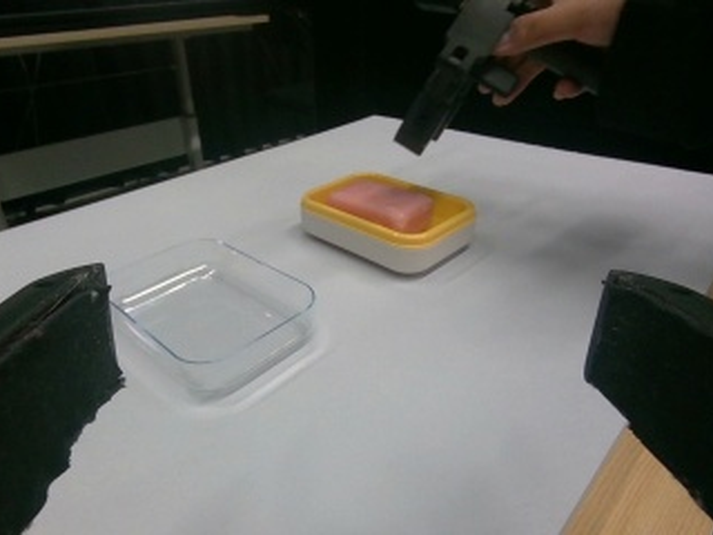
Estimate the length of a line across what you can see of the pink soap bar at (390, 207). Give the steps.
Real span ≈ 8.4 cm
Edge pixels: (332, 193), (432, 217)
Span in the image = √((432 - 332)² + (217 - 193)²) = 103 px
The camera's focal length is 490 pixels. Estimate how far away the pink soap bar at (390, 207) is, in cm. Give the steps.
Distance = focal length · real span / span in the image = 490 · 8.4 / 103 = 40.0 cm
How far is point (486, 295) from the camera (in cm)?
33.9
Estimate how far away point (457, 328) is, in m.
0.310
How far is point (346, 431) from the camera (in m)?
0.242
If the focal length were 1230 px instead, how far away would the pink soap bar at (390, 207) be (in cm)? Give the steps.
Distance = focal length · real span / span in the image = 1230 · 8.4 / 103 = 100.3 cm
